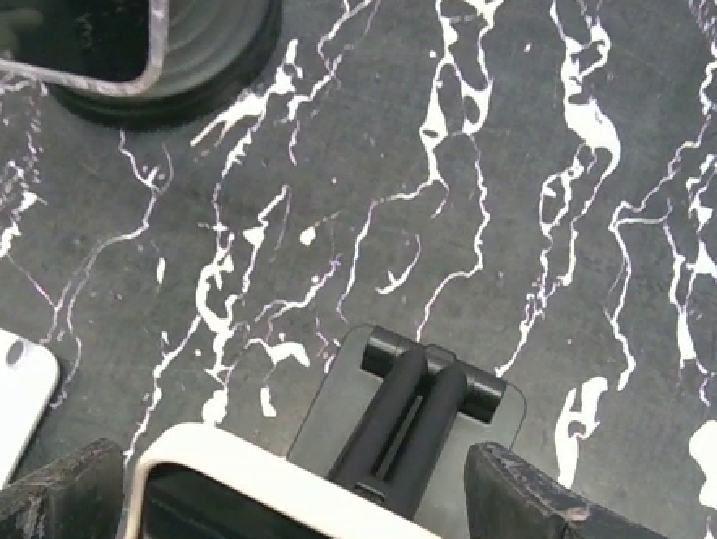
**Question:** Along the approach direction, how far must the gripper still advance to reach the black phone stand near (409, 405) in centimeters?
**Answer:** About 5.5 centimeters.

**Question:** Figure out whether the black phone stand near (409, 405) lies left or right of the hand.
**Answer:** Right.

